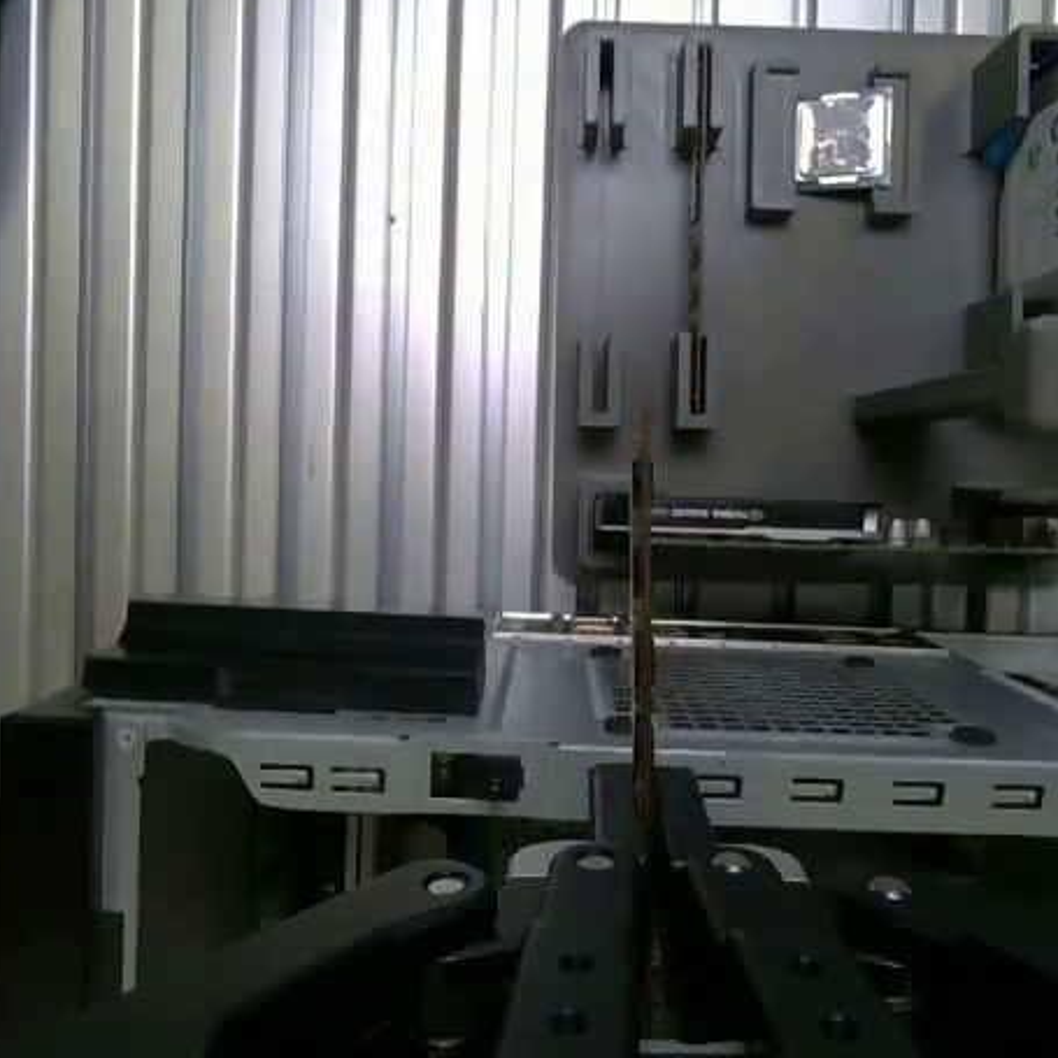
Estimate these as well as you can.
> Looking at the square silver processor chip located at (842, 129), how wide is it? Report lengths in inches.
1.4 inches wide.
